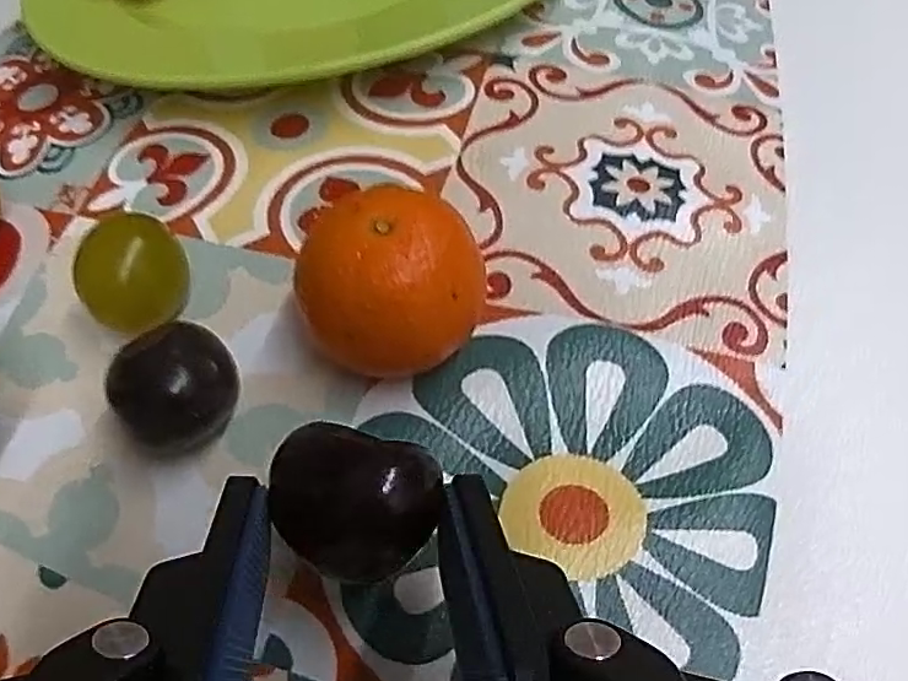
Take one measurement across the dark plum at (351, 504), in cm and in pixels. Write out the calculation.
True size ≈ 2.4 cm
Edge pixels: (333, 576), (370, 433)
Size in the image = sqrt((370 - 333)^2 + (576 - 433)^2) = 148 px
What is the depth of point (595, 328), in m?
0.166
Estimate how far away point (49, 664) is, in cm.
7.0
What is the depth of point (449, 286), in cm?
14.6
